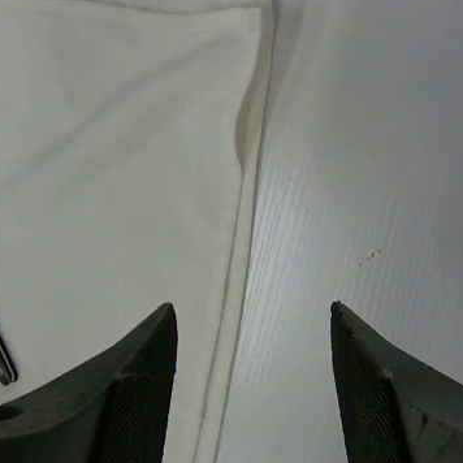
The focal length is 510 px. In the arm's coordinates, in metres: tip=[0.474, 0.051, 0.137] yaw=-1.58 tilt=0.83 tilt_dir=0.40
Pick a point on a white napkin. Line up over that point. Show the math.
White napkin: at (77, 107)
Going straight down, the gripper lands at: (351, 251)
Gap right in the image ≈ -0.177 m
Gap up in the image ≈ 0.083 m
Image right, in the arm's axes = (cos(yaw), sin(yaw)) = (cos(-1.58), sin(-1.58)) = (-0.009, -1.000)
Image up, in the arm's axes = (-sin(yaw), cos(yaw)) = (1.000, -0.009)
Move = gap right × image right + gap up × image up = -0.177 × (-0.009, -1.000) + 0.083 × (1.000, -0.009) = (0.085, 0.176) m
Goal = tip + move = (0.474, 0.051) + (0.085, 0.176) = (0.559, 0.227) m
Distance to move = √(0.085² + 0.176²) = 0.195 m
Lined up before the move (within 0.02 m)? 0.195 ≥ 0.02, so no
